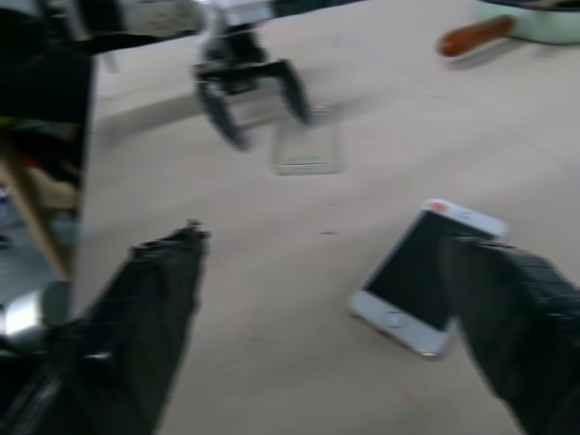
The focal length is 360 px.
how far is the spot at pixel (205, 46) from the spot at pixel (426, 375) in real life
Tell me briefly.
Around 33.3 centimetres, point to point.

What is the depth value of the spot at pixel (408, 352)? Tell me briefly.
The depth is 18.3 centimetres.

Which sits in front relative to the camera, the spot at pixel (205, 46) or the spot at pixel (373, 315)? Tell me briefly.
Going with the spot at pixel (373, 315).

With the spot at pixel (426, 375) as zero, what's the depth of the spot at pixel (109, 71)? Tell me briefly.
By about 36.8 centimetres.

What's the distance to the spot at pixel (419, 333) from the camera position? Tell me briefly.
Roughly 18.7 centimetres from the viewpoint.

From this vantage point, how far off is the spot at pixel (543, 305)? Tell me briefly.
It's about 6.2 centimetres away.

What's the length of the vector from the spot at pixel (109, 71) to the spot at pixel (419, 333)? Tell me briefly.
The distance is about 56.6 centimetres.

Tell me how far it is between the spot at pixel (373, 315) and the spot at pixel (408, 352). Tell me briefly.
About 2.6 centimetres.

